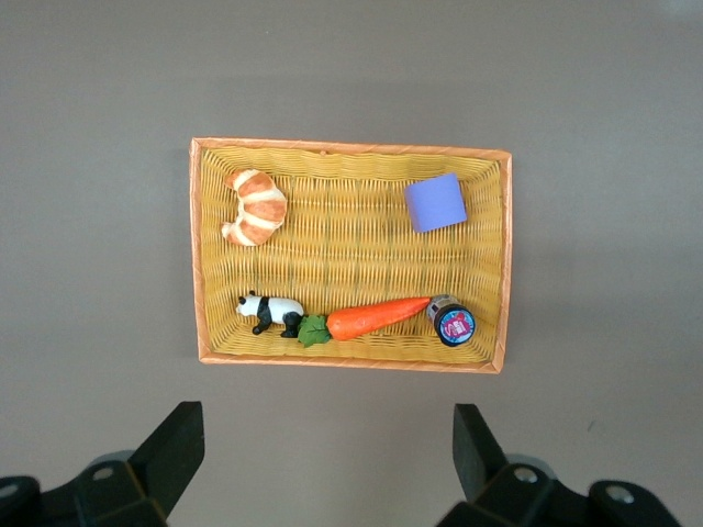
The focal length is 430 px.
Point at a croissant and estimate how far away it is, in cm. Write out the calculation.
Location: (261, 202)
Opposite edges: (252, 245), (257, 170)
Size in pixels = √((257 − 252)² + (245 − 170)²) = 75 px
Actual size ≈ 9.5 cm
Distance from the camera = focal length × actual size ÷ size in pixels = 430 × 9.5 ÷ 75 = 54.5 cm
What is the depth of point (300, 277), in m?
0.592
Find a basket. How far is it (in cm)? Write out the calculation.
Location: (345, 249)
Opposite edges: (192, 250), (510, 260)
Size in pixels = √((510 − 192)² + (260 − 250)²) = 318 px
Actual size ≈ 39.7 cm
Distance from the camera = focal length × actual size ÷ size in pixels = 430 × 39.7 ÷ 318 = 53.7 cm
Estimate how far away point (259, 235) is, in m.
0.549
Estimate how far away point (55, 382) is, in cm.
61.2
